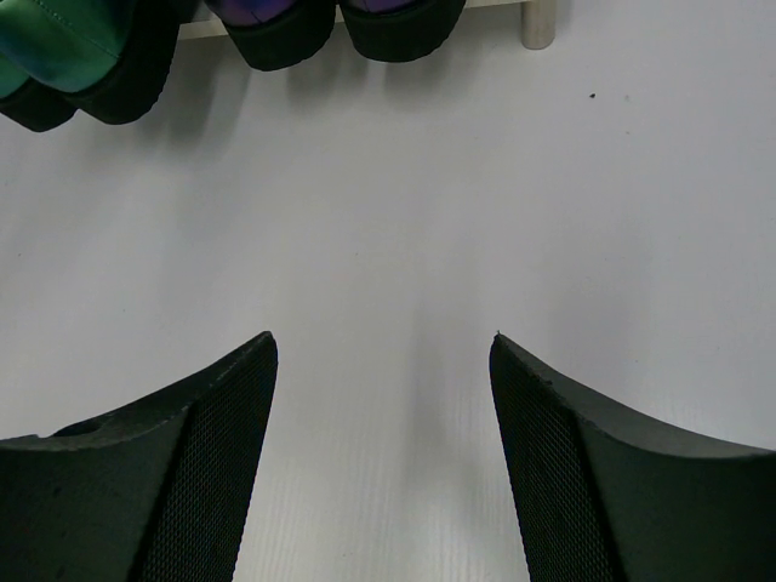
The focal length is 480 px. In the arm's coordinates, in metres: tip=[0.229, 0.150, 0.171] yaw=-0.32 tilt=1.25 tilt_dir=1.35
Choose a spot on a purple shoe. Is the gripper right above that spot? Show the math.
Purple shoe: pixel (392, 30)
Going straight down, the gripper lands at: (460, 406)
Error right in the picture ≈ -0.016 m
Error up in the picture ≈ 0.207 m
Picture right, in the arm's axes = (cos(yaw), sin(yaw)) = (cos(-0.32), sin(-0.32)) = (0.949, -0.315)
Picture up, in the arm's axes = (-sin(yaw), cos(yaw)) = (0.315, 0.949)
Move = error right × picture right + error up × picture up = -0.016 × (0.949, -0.315) + 0.207 × (0.315, 0.949) = (0.050, 0.201) m
Goal = tip + move = (0.229, 0.150) + (0.050, 0.201) = (0.279, 0.351) m
Distance to move = √(0.050² + 0.201²) = 0.207 m
Lined up (within 0.02 m)? 0.207 ≥ 0.02, so no
